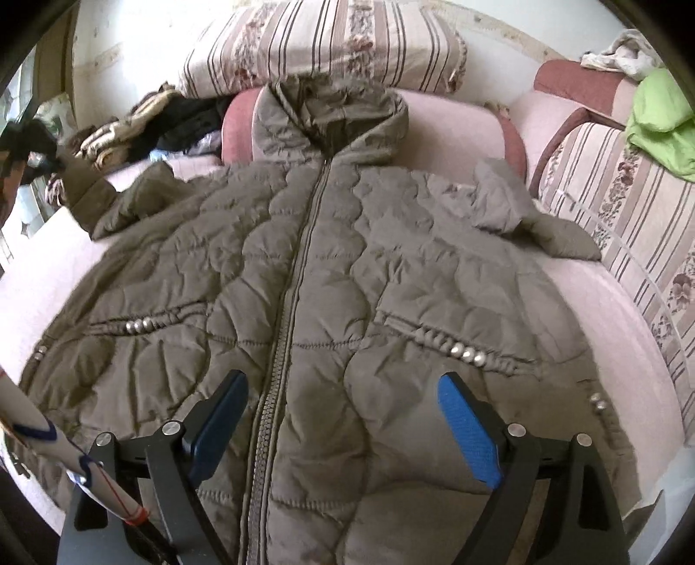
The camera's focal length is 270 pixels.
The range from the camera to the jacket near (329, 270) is 9.0 inches.
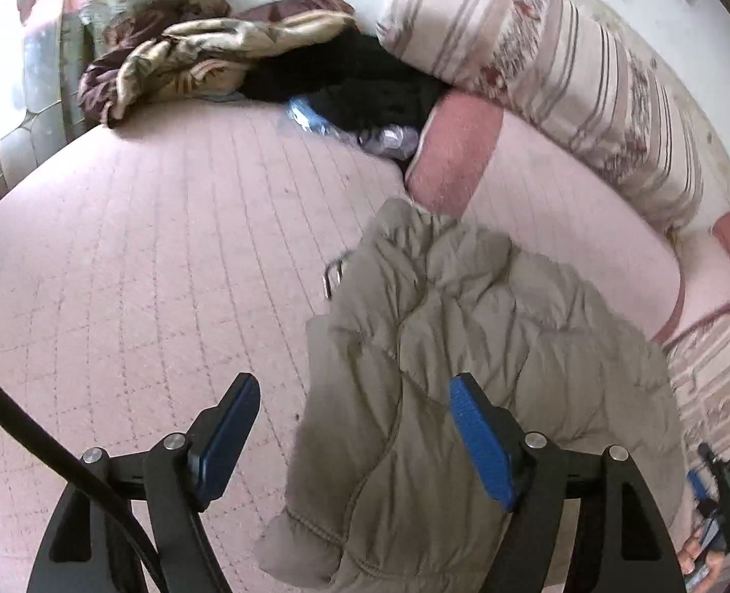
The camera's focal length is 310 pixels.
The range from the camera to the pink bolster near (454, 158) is 18.3 inches.
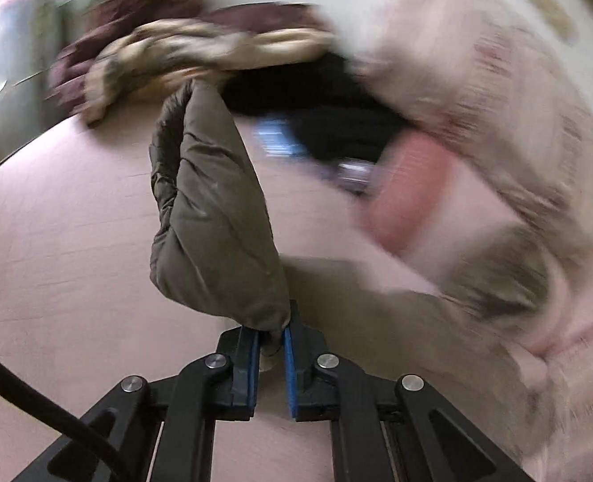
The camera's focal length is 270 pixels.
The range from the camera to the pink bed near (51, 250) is 8.4 inches.
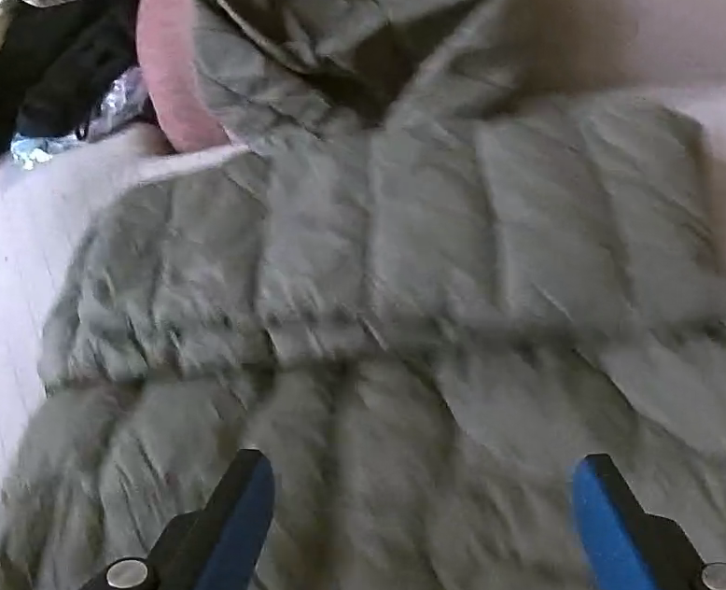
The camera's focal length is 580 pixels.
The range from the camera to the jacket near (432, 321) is 12.3 inches.
